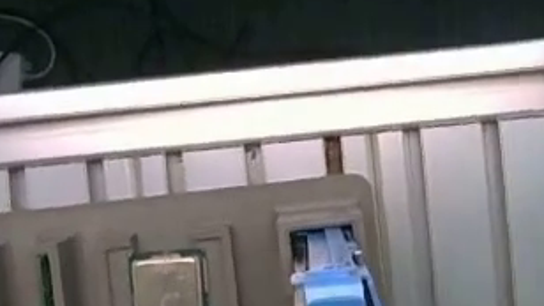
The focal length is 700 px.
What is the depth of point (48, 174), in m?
0.35
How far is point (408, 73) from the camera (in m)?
0.35
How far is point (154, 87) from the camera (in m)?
0.35
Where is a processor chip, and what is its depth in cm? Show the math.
Pixel: (168, 280)
Opposite edges: (133, 293), (204, 286)
Size in pixels = √((204 - 133)² + (293 - 286)²) = 71 px
Real size ≈ 3.4 cm
Distance from the camera = focal length · real size / size in pixels = 700 · 3.4 / 71 = 33.5 cm
